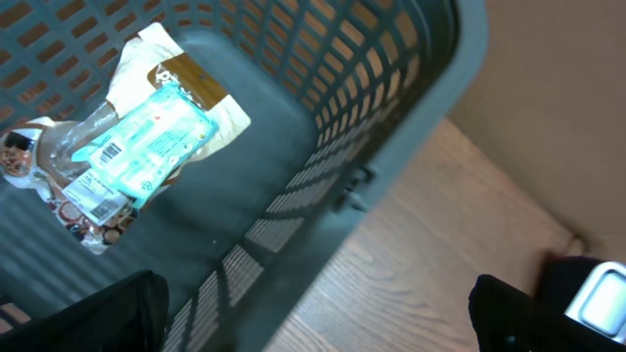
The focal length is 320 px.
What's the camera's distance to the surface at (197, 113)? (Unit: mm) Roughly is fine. 341
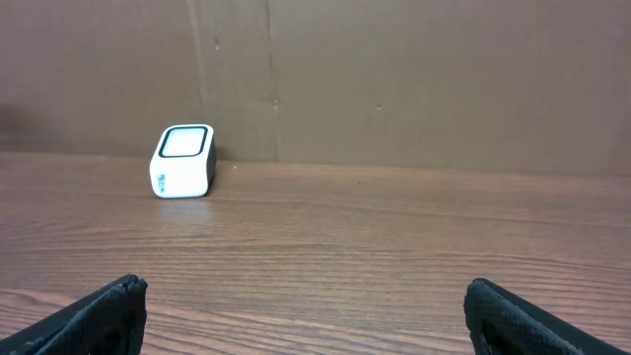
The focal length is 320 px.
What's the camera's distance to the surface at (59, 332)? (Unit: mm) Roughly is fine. 63
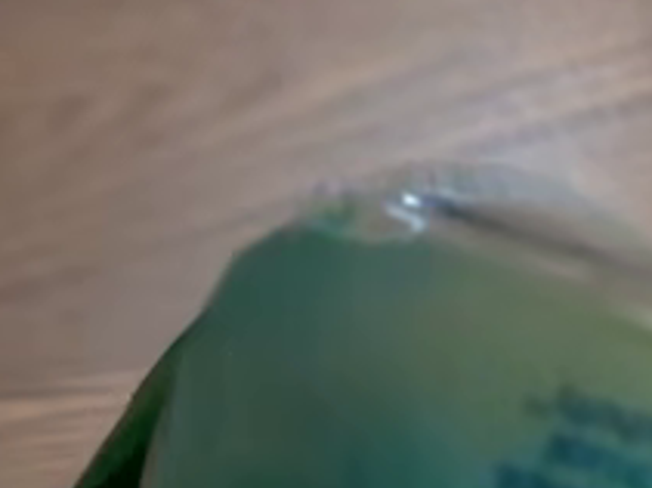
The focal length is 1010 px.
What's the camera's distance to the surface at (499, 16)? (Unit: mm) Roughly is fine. 451
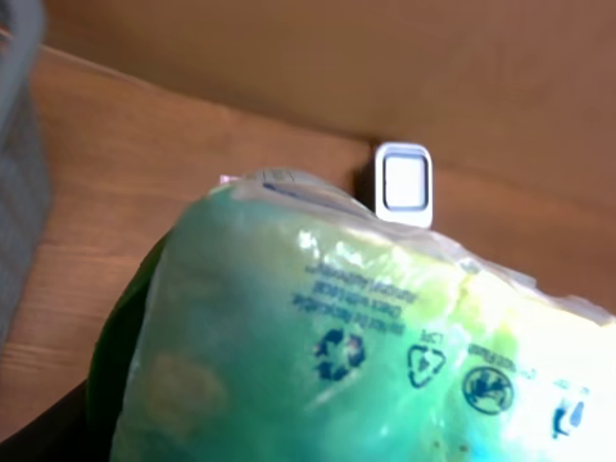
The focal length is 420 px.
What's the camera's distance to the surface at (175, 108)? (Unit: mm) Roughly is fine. 596
